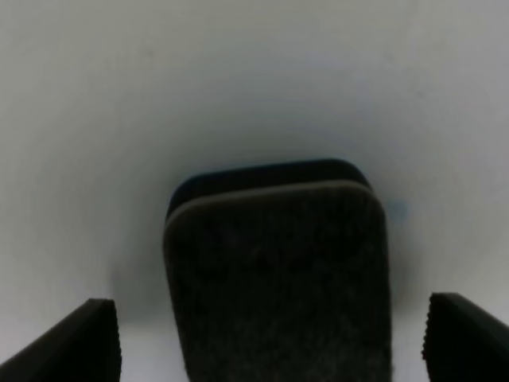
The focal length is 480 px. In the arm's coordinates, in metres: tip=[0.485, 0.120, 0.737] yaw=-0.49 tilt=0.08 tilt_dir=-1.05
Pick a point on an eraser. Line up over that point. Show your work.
Eraser: pixel (279, 278)
Going straight down, the gripper lands at: (271, 312)
Offset right in the image ≈ 0.001 m
Offset up in the image ≈ 0.017 m
Image right, in the arm's axes = (cos(yaw), sin(yaw)) = (cos(-0.49), sin(-0.49)) = (0.882, -0.471)
Image up, in the arm's axes = (-sin(yaw), cos(yaw)) = (0.471, 0.882)
Move = offset right * image right + offset up * image up = 0.001 * (0.882, -0.471) + 0.017 * (0.471, 0.882) = (0.009, 0.015) m
Goal = tip + move = (0.485, 0.120) + (0.009, 0.015) = (0.494, 0.135) m
Length of the move = sqrt(0.009^2 + 0.015^2) = 0.017 m
Lined up before moving (within 0.02 m)? 0.017 < 0.02, so yes
